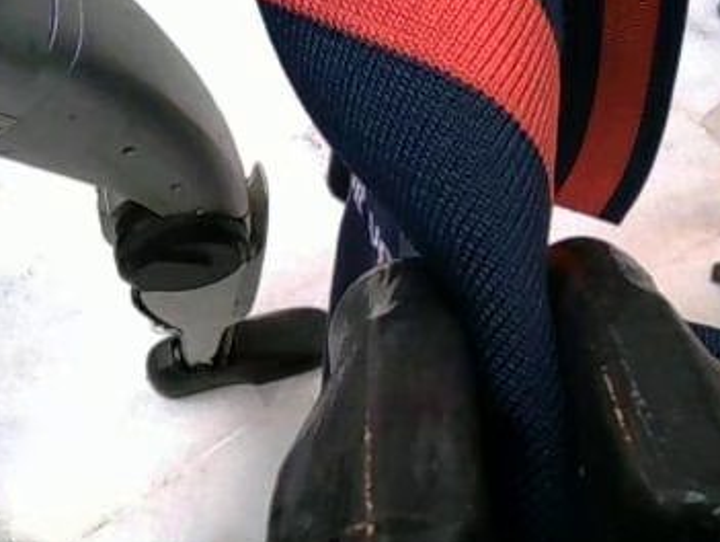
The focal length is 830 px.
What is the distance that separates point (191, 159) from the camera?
0.442 m

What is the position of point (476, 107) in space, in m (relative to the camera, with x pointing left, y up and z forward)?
(-0.010, 0.014, 0.070)

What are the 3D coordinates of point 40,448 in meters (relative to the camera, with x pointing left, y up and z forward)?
(0.315, -0.177, 0.838)

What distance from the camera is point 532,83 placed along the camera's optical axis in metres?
0.073

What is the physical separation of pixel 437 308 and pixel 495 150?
0.56 inches

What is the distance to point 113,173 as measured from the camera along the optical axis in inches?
16.70

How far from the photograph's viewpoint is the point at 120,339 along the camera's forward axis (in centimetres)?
88.1

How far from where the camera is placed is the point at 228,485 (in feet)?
2.638

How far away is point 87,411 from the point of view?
85.1 centimetres

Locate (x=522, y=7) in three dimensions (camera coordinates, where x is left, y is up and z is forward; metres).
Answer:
(-0.014, 0.023, 0.072)

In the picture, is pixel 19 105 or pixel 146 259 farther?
pixel 146 259

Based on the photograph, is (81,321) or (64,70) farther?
(81,321)

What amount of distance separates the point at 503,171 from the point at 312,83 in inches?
0.73

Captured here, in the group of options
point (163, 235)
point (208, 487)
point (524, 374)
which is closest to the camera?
point (524, 374)

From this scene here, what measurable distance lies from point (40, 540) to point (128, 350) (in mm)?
201

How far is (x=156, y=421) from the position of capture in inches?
33.04

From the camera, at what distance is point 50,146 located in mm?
386

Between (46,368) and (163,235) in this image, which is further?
(46,368)

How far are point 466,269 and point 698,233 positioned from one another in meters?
0.895

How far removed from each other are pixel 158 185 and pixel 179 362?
391mm

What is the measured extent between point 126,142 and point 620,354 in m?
0.369

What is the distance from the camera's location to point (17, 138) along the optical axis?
372mm

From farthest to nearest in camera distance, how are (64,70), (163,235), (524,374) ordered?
(163,235) → (64,70) → (524,374)
